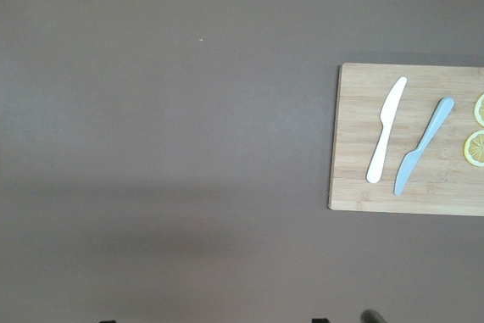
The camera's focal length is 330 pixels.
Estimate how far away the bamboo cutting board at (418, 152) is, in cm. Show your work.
Actual size: about 23.8 cm
Edges: (416, 212), (422, 65)
Size in pixels = sqrt((422 - 416)^2 + (212 - 65)^2) = 147 px
Depth = focal length * actual size / size in pixels = 330 * 23.8 / 147 = 53.4 cm
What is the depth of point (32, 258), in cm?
59.6
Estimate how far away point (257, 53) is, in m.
0.531
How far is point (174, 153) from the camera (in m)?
0.560
